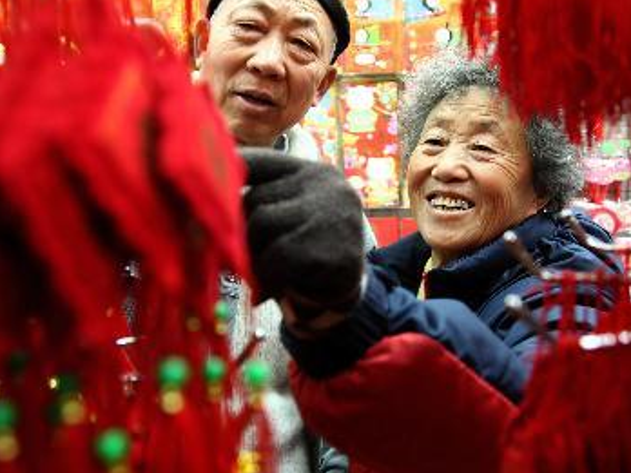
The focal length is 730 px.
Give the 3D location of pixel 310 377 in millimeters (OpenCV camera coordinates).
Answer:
(-4, 126, 656)

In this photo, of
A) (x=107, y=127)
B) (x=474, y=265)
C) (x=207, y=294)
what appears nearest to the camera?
(x=107, y=127)

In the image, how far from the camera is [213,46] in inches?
42.4

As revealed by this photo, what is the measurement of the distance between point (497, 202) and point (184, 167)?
0.82 m

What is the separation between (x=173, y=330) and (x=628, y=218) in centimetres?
168

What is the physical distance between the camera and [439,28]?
1.85 meters

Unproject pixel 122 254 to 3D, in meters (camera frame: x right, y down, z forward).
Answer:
(-0.09, 0.01, 0.35)

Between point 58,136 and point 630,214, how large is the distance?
1.81 metres

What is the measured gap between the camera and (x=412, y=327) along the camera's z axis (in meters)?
0.65

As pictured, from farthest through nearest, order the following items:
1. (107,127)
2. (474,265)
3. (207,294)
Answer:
1. (474,265)
2. (207,294)
3. (107,127)

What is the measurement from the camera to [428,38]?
1.85m

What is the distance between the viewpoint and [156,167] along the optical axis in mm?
314

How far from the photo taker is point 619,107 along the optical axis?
599 mm

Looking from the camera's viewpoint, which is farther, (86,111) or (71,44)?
(71,44)

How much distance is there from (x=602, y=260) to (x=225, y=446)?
0.69 m

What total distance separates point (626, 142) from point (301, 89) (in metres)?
1.06

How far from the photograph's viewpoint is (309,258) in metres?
0.49

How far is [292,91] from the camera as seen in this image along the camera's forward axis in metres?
1.09

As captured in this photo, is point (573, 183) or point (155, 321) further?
point (573, 183)

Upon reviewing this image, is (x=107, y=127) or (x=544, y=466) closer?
(x=107, y=127)

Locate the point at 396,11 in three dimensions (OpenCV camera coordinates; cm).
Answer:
(21, -58, 186)

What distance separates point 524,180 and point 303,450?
1.73 ft

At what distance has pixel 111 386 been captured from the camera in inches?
16.0
